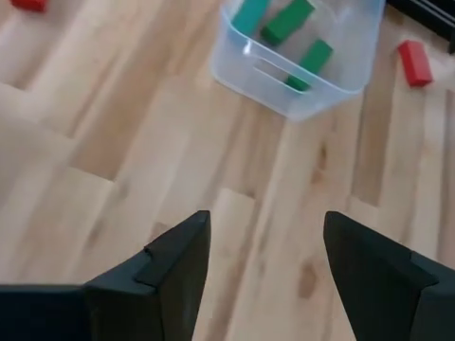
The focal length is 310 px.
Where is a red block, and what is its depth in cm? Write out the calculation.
Position in the image: (416, 65)
Edge pixels: (409, 40), (421, 85)
Apparent size = √((421 − 409)² + (85 − 40)²) = 47 px
Real size ≈ 6.4 cm
Depth = focal length × real size ÷ apparent size = 310 × 6.4 ÷ 47 = 42.2 cm
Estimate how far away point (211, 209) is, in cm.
27.4
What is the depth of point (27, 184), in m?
0.23
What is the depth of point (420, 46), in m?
0.42
